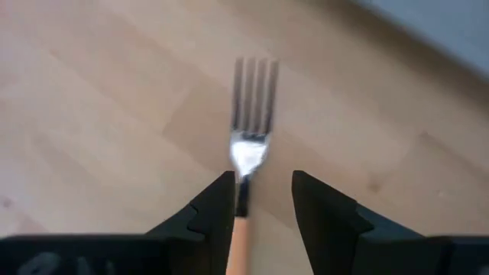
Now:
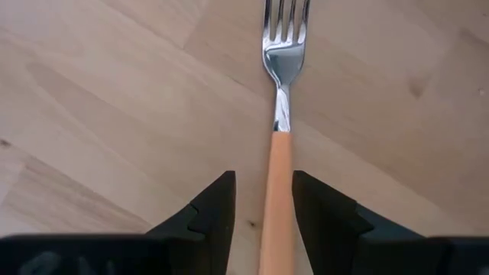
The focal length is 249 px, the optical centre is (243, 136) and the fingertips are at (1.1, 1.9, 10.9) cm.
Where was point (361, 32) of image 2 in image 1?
[325, 130]
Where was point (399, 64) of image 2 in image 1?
[360, 160]
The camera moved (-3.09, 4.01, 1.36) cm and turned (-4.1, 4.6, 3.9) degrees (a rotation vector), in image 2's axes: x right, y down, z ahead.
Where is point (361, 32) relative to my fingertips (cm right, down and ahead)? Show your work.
Match in image 1: (325, 130)
Lens distortion: small
Corrected for the turn = (325, 130) rotated by (4.1, -4.6, -3.9) degrees = (303, 108)
Shift in y = 108 - 32 = 76 px
Pixels from centre = 108 - 136 = -28 px
Depth = (focal length * move down - pixels from centre * move ahead) / shift = (249 * 4.01 - (-28) * 1.36) / 76 = (998.49 - (-38.08)) / 76 = 1036.57 / 76 = 13.6 cm
Right of the camera = (x - centre x) * depth / focal length = (361 - 243) * 13.6 / 249 = 6.4 cm
Down from the camera = (y - centre y) * depth / focal length = (32 - 136) * 13.6 / 249 = -5.7 cm
From the fingertips = (right, down, depth) - fingertips = (6.4, -5.7, 13.6) - (1.1, 1.9, 10.9) = (5.3, -7.6, 2.7) cm
Between the fingers? no
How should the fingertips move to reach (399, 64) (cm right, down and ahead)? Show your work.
Match in image 1: (360, 160)
Lens distortion: small
Corrected for the turn = (360, 160) rotated by (4.1, -4.6, -3.9) degrees = (337, 135)
Shift in y = 135 - 64 = 71 px
Pixels from centre = 135 - 136 = -1 px
Depth = (focal length * move down - pixels from centre * move ahead) / shift = (249 * 4.01 - (-1) * 1.36) / 71 = (998.49 - (-1.36)) / 71 = 999.85 / 71 = 14.1 cm
Right of the camera ~ 9.0 cm
Down from the camera ~ -4.1 cm
From the fingertips = (right, down, depth) - fingertips = (9.0, -4.1, 14.1) - (1.1, 1.9, 10.9) = (7.9, -6.0, 3.2) cm
Between the fingers? no
